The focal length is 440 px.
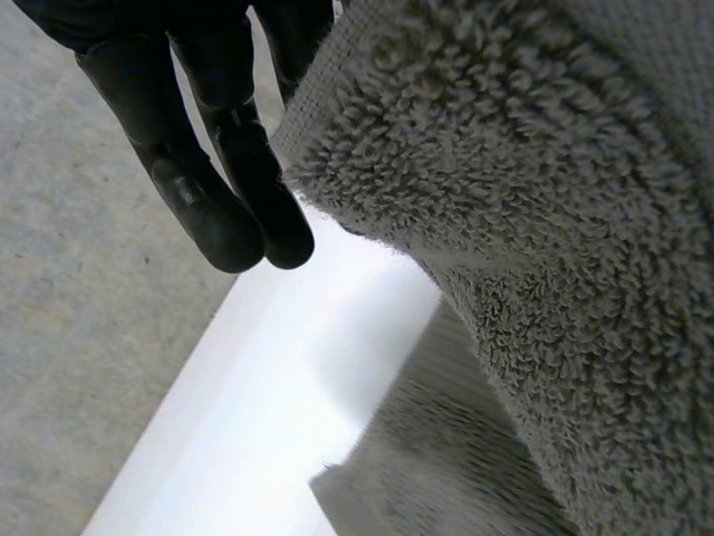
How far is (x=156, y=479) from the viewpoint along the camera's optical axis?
37.3 cm

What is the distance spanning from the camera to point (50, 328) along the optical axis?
1.490 ft

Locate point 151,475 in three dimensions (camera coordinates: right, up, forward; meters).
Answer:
(-0.186, -0.183, 0.390)

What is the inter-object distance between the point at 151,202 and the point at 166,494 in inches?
12.27

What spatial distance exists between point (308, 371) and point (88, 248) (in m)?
0.34

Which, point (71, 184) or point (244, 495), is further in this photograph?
point (71, 184)

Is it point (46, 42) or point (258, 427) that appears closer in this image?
point (258, 427)

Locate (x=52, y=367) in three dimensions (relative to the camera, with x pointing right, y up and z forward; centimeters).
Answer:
(-32.1, -10.1, 45.6)

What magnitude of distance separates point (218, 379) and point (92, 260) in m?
0.21

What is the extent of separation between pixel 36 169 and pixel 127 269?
133 mm

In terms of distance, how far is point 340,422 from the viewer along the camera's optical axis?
0.717ft

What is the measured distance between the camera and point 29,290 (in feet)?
1.46

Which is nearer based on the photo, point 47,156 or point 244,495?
point 244,495

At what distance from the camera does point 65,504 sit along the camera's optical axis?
465 millimetres

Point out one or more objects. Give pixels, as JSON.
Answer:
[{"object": "towel", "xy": [537, 222]}]

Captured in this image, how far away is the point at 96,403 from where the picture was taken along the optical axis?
1.564ft

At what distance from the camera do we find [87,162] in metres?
0.47

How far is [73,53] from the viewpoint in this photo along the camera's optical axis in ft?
1.50
